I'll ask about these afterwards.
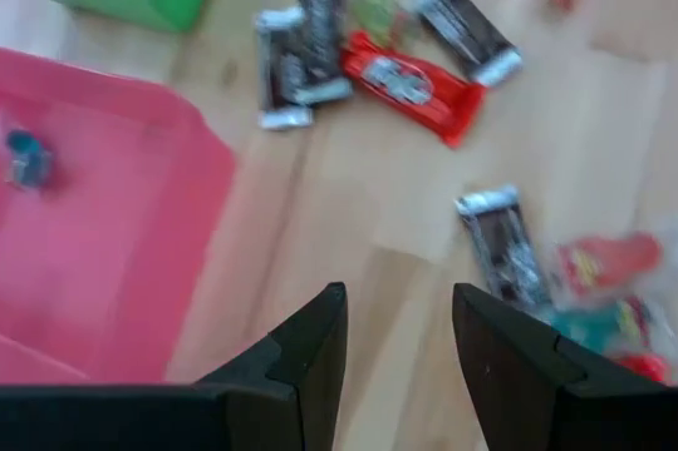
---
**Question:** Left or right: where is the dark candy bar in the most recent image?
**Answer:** Right

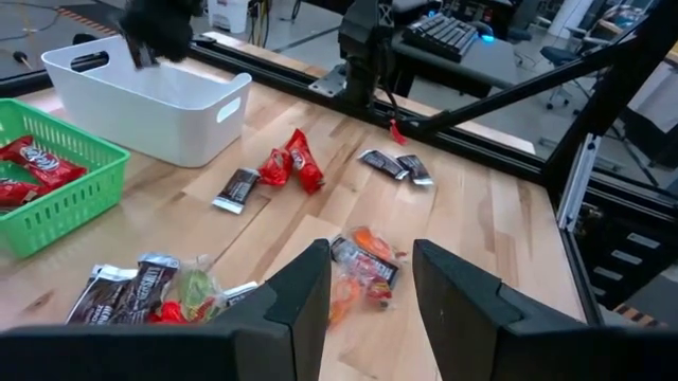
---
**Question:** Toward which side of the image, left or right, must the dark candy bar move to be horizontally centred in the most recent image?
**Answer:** Right

